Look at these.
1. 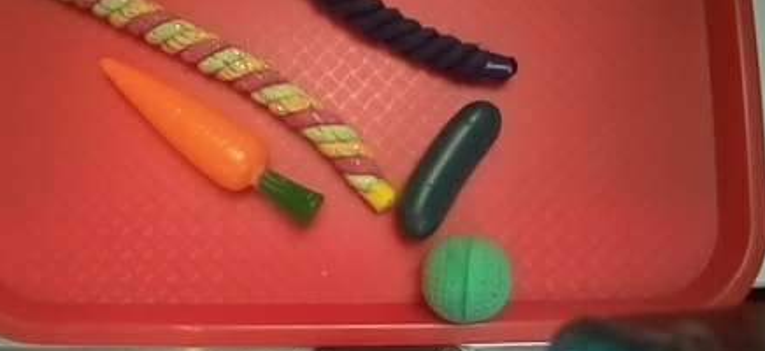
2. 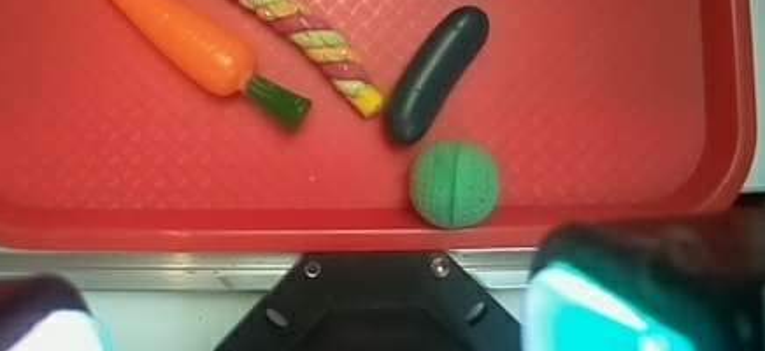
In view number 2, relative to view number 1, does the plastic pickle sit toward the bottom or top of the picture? Top
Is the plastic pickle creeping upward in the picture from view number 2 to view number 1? No
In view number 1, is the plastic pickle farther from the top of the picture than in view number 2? Yes
